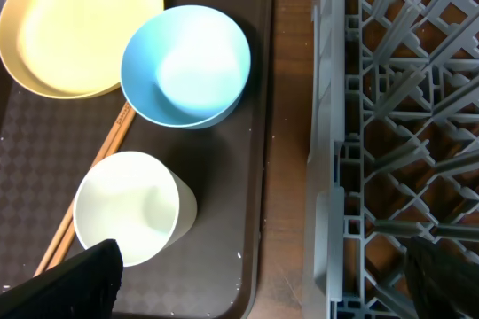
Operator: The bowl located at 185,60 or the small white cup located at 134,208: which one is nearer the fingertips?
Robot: small white cup
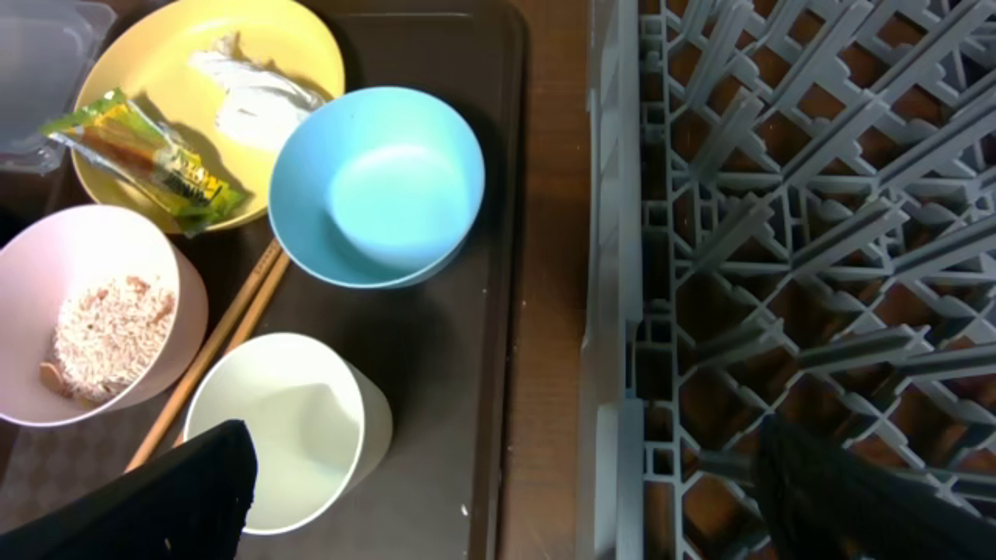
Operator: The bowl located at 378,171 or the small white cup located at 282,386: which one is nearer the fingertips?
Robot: small white cup
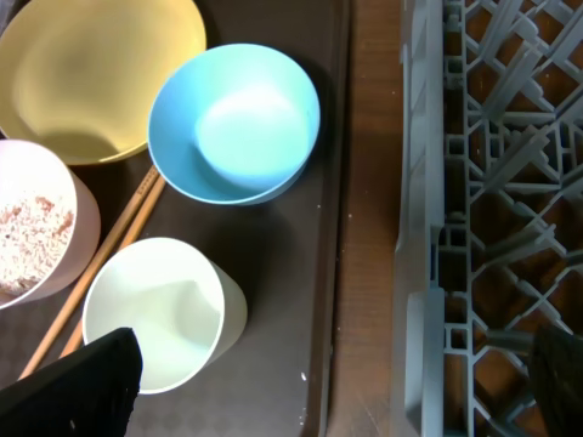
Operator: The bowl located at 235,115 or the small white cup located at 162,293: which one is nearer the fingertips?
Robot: small white cup
